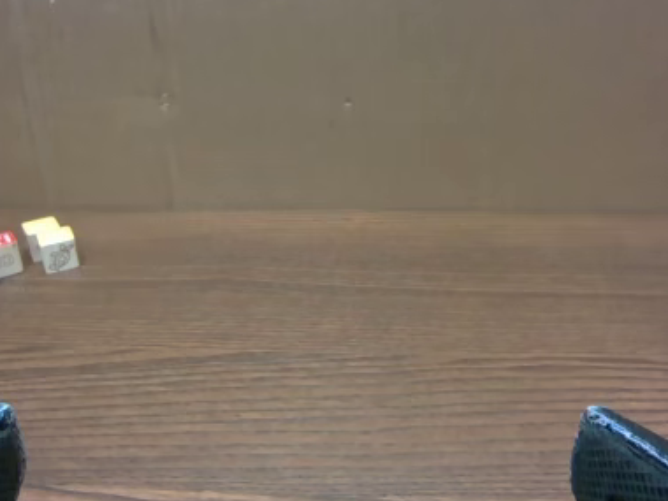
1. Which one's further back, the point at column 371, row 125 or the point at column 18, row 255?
The point at column 371, row 125, by depth.
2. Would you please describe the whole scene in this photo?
A mostly empty wooden surface with brown grain stretches in front of a plain brownish wall. A few small blocks with colored tops sit near the left edge, and dark, textured gripper fingers show at the bottom corners.
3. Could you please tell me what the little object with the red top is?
A small block with pale sides
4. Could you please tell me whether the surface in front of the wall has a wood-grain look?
Yes, the surface has a visible wood-grain pattern.
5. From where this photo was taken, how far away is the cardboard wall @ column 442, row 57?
Estimated at 55.4 centimetres.
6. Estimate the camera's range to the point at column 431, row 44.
It's roughly 54.8 centimetres from the lens.
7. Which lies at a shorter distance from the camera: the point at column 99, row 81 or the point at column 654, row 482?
Going with the point at column 654, row 482.
